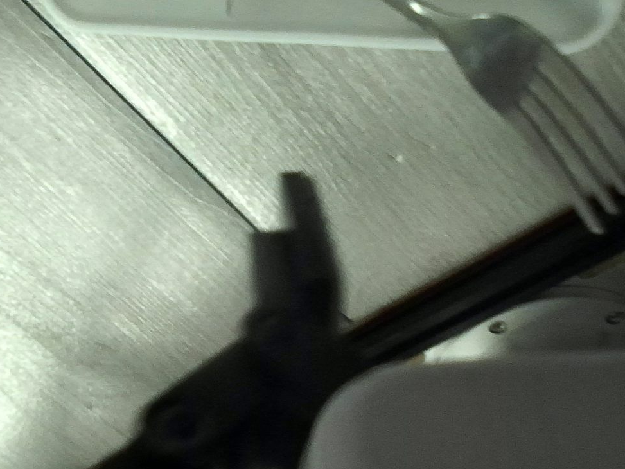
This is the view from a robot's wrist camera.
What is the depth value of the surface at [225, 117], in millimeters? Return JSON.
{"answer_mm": 319}

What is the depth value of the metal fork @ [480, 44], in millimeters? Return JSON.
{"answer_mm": 180}

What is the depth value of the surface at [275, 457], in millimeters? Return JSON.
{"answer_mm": 115}

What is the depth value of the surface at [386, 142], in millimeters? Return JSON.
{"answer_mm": 327}

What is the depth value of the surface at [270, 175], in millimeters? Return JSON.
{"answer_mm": 337}

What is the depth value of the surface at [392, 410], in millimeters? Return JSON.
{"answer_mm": 82}

